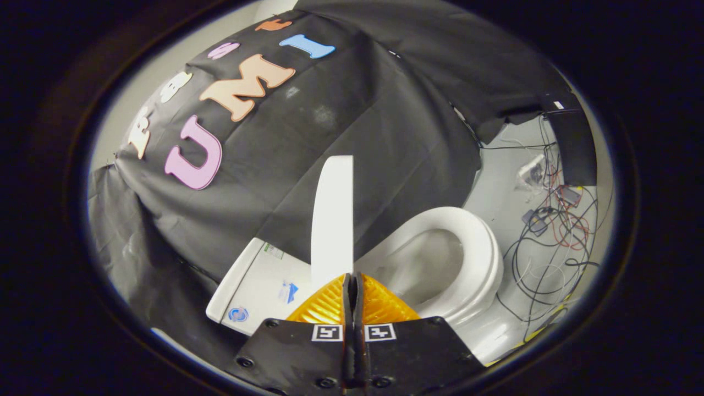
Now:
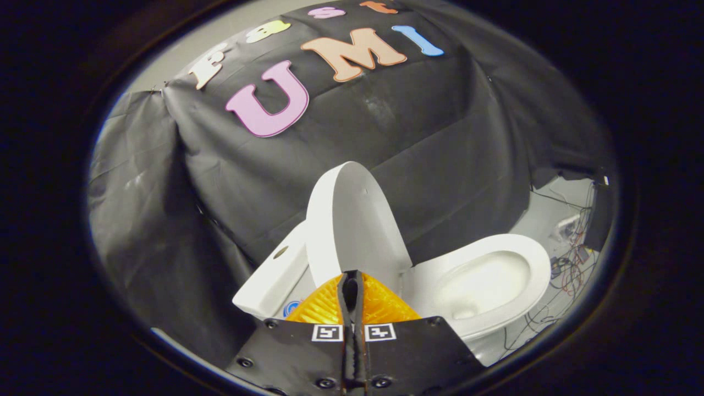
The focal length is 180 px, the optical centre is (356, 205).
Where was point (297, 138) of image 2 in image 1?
[225, 181]
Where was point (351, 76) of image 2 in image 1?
[245, 112]
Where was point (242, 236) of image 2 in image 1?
[216, 273]
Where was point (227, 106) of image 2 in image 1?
[166, 170]
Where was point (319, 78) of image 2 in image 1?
[223, 122]
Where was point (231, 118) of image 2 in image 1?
[172, 179]
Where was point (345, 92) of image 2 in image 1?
[248, 126]
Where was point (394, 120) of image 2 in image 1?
[296, 135]
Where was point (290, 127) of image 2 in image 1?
[216, 175]
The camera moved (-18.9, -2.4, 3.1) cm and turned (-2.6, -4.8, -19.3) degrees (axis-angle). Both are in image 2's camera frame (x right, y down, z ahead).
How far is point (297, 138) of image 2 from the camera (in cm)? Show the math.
In image 1: (225, 181)
Lens distortion: too large to triangulate
Estimated depth ≈ 54.8 cm
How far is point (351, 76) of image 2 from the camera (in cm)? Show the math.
In image 1: (245, 112)
Lens distortion: too large to triangulate
Estimated depth ≈ 46.5 cm
